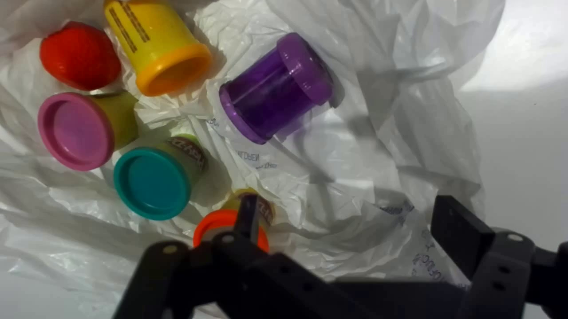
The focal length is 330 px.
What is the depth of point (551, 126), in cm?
20.2
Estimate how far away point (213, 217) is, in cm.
21.1
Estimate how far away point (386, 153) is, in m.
0.22
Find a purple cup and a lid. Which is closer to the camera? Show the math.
Purple cup: at (285, 85), depth: about 18.5 cm
Lid: at (73, 125), depth: about 20.7 cm
Compare the depths: 18.5 < 20.7
Closer: purple cup
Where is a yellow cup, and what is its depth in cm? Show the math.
Location: (170, 58)
Opposite edges: (126, 52), (185, 25)
Size in the image = sqrt((185 - 126)^2 + (52 - 25)^2) = 65 px
Physical size: about 3.9 cm
Distance = focal length * physical size / size in the image = 330 * 3.9 / 65 = 19.8 cm
